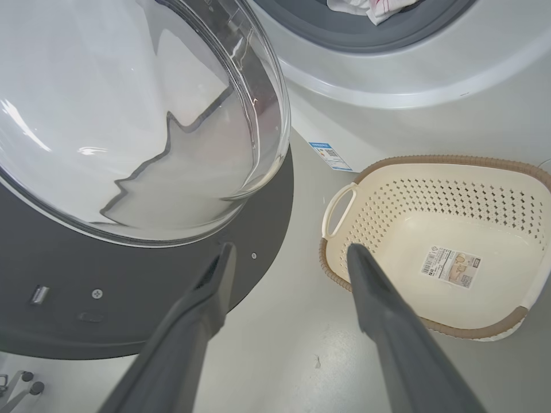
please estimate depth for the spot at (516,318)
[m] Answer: Looks like 0.265 metres.
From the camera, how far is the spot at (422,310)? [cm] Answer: That's 46.0 centimetres.
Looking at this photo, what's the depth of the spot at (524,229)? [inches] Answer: Somewhere near 16.1 inches.
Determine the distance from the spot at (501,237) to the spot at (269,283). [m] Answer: About 0.505 metres.
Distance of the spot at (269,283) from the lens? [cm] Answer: It's 72.8 centimetres away.
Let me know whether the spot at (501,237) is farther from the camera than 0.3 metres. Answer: yes
